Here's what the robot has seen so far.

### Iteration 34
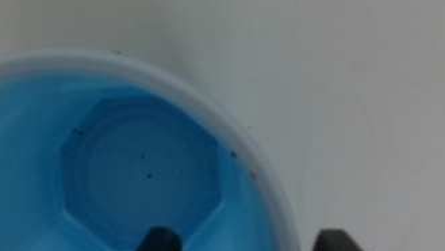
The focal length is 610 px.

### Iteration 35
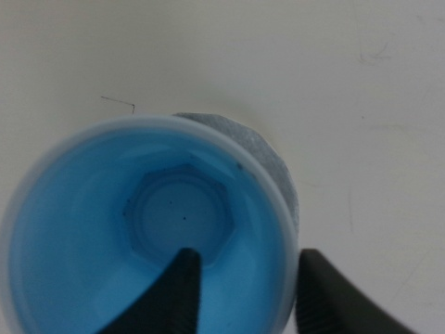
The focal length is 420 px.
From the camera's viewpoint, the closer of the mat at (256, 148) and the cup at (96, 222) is the cup.
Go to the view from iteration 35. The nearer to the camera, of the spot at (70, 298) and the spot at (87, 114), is the spot at (70, 298).
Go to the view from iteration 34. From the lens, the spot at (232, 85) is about 16.0 centimetres away.
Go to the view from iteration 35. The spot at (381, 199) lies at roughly 17.6 centimetres from the camera.
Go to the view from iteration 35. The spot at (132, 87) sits 17.2 centimetres from the camera.
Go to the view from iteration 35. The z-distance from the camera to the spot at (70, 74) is 17.2 centimetres.
